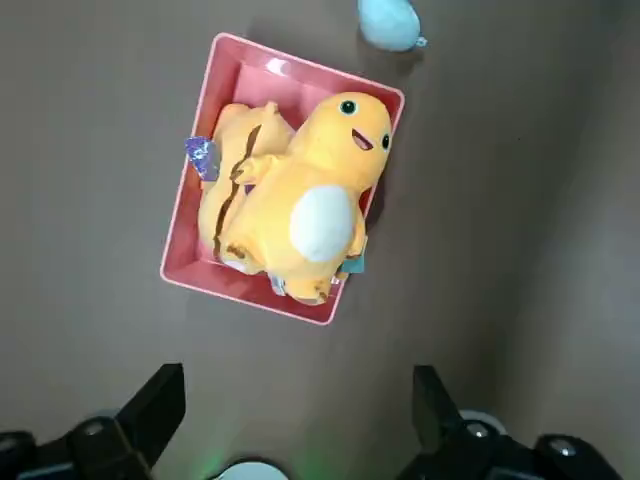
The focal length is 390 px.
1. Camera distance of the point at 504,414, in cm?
Measured from the camera, the point at 504,414 is 67.5 centimetres away.
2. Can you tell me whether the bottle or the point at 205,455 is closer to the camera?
I can't spot any bottle.
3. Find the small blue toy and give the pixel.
389,23
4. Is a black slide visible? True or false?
false
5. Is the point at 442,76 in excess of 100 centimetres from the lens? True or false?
false
